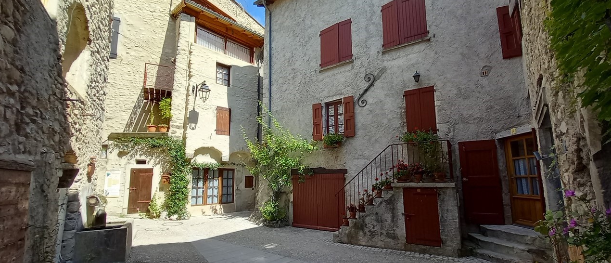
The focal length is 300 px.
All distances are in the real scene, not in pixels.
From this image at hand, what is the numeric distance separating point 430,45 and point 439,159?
2932mm

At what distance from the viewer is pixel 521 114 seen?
614cm

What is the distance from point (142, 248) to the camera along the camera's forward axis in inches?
247

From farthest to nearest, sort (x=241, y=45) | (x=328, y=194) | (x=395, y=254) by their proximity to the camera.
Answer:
(x=241, y=45)
(x=328, y=194)
(x=395, y=254)

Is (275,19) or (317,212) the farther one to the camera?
(275,19)

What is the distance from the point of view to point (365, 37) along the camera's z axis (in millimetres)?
8717

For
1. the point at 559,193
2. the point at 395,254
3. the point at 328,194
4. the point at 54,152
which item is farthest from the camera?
the point at 328,194

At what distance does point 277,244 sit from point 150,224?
4.86m

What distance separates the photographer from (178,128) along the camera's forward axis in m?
11.3

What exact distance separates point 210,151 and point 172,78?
333 centimetres

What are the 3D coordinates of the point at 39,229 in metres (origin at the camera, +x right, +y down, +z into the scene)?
(-3.18, 1.17, 3.55)

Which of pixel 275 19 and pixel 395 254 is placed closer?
pixel 395 254

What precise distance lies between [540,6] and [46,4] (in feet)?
19.4

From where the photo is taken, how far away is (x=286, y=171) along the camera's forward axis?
30.5 ft

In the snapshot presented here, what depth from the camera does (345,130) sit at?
338 inches

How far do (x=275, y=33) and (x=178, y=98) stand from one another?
14.8ft

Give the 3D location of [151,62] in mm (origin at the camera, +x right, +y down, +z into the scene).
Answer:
(-6493, -2907, 12502)

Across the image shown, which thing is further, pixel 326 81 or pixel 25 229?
pixel 326 81

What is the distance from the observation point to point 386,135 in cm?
787

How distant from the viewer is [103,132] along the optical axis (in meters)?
10.8

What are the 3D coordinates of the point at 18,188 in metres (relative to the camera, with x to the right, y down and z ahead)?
(-2.95, 0.58, 3.05)

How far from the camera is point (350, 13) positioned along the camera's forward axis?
9.13 metres

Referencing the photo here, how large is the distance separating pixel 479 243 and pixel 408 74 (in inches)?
166
